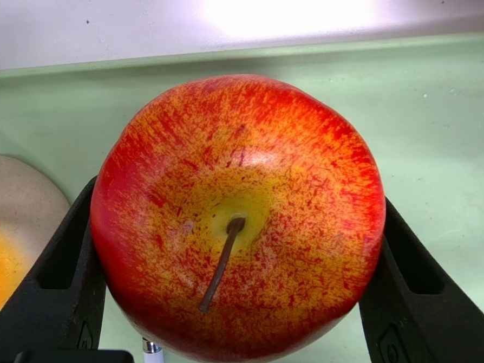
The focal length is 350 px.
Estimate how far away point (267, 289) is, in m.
0.074
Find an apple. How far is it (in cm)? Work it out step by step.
Pixel: (238, 203)
Opposite edges: (108, 154), (365, 287)
Size in pixels = √((365 - 108)² + (287 - 154)²) = 289 px
Physical size ≈ 6.4 cm
Distance = focal length · physical size / size in pixels = 350 · 6.4 / 289 = 7.8 cm
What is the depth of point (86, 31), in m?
0.145
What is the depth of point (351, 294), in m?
0.075
